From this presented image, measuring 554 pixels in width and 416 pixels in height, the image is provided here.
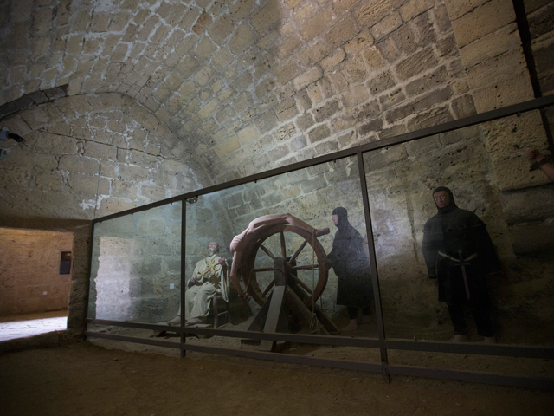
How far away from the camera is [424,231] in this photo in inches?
85.3

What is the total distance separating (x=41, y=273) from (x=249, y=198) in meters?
9.05

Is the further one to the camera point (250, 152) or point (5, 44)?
point (250, 152)

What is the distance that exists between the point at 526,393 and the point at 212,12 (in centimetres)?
458

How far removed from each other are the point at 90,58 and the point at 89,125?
3.93 feet

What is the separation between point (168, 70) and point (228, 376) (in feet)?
14.2

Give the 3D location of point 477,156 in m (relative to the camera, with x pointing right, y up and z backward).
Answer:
(1.78, 0.46, -2.45)

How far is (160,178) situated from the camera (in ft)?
17.6

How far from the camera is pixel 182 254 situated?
10.3 ft

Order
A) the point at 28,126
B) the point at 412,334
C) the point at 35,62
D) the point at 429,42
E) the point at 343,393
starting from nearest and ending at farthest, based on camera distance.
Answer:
the point at 343,393, the point at 412,334, the point at 429,42, the point at 35,62, the point at 28,126

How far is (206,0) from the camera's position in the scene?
3357 millimetres

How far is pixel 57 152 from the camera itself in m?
4.40

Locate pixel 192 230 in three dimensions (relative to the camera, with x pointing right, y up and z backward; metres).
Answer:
(-0.96, -0.26, -3.18)

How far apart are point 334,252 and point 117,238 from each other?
3.37 m

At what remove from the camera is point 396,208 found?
2.30 meters

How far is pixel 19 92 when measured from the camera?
3790 mm

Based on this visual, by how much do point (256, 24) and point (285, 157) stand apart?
5.85 ft

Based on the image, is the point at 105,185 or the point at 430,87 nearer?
the point at 430,87

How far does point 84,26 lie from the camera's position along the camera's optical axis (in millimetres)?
3422

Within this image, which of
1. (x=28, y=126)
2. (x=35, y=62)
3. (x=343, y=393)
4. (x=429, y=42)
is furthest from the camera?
(x=28, y=126)

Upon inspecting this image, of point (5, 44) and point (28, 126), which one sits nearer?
point (5, 44)

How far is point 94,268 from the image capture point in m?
4.34

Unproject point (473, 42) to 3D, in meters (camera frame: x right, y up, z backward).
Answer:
(1.81, 1.52, -2.53)
